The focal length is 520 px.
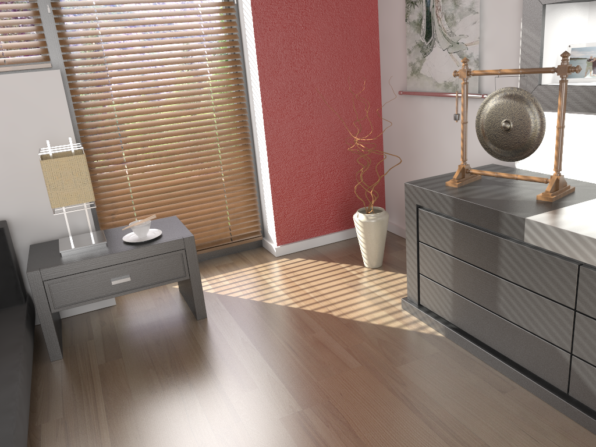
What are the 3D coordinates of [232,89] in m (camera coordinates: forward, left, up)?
(3.00, 0.38, 0.78)

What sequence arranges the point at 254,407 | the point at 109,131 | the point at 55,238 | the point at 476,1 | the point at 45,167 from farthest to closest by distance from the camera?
the point at 109,131 > the point at 55,238 > the point at 476,1 > the point at 45,167 > the point at 254,407

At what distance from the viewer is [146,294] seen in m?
2.82

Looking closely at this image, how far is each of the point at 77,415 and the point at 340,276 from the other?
1.46 meters

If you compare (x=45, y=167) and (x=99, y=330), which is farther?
(x=99, y=330)

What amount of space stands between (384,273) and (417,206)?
0.71 m

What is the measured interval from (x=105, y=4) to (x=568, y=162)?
7.57 ft

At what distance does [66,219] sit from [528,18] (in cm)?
217

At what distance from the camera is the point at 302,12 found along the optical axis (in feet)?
9.46

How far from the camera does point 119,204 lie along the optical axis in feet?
9.53

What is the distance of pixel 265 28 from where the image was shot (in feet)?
9.24

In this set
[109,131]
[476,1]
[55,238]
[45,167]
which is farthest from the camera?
[109,131]

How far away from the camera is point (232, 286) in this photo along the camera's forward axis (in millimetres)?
2826

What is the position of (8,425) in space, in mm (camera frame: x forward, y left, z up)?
(1552, 871, -608)

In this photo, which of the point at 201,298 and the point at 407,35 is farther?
the point at 407,35

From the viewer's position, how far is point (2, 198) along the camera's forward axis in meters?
2.40

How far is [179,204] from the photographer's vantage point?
305 centimetres

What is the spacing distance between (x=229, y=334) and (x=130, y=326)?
523 millimetres

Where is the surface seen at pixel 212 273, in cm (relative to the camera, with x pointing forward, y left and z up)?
(302, 50, -29)

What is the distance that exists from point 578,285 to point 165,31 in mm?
2380

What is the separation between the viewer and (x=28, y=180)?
95.5 inches

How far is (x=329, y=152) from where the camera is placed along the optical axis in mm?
3173
